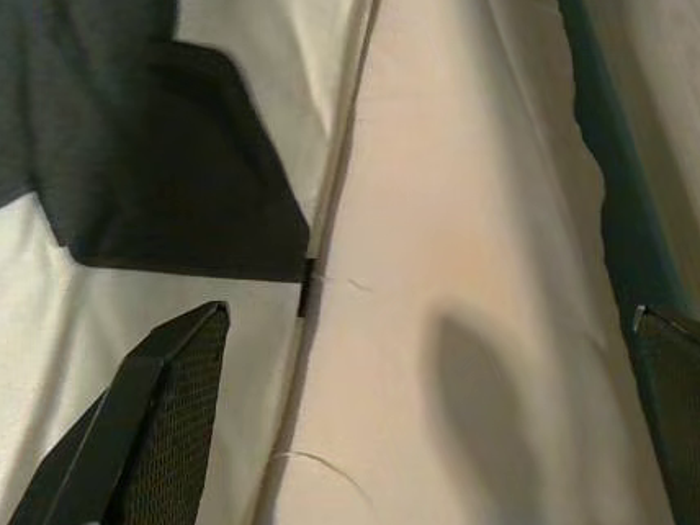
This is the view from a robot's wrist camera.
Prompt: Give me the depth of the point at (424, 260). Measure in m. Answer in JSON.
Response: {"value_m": 0.212}

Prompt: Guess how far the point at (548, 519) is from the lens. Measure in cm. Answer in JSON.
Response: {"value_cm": 17.7}

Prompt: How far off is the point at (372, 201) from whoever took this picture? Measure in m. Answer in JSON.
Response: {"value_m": 0.218}

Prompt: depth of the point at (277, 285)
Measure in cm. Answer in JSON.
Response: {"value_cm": 19.3}

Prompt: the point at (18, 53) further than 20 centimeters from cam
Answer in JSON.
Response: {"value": false}

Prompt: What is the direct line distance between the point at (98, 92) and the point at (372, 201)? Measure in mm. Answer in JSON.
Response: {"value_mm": 91}

